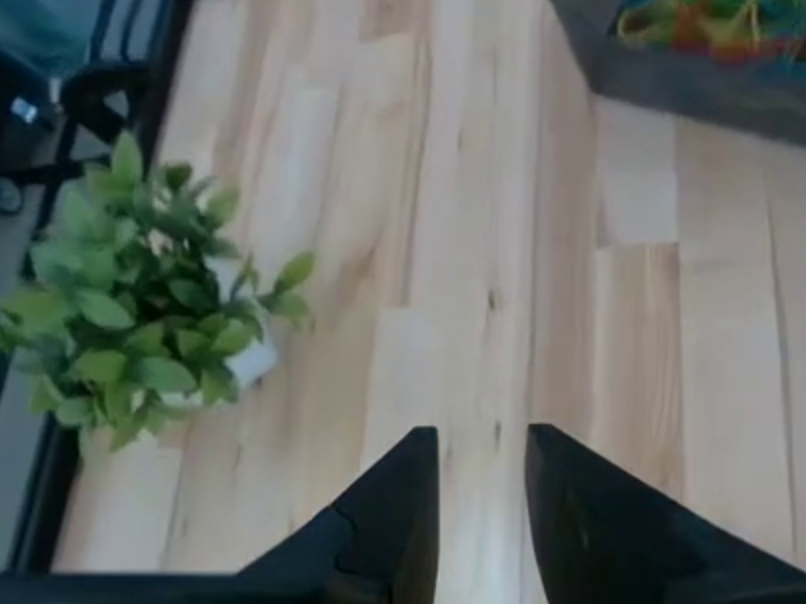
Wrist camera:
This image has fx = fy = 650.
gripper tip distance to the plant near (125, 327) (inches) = 9.7
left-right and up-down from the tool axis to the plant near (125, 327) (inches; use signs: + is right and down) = -6.0, 1.6
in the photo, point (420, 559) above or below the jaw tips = below
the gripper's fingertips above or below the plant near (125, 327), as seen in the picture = below
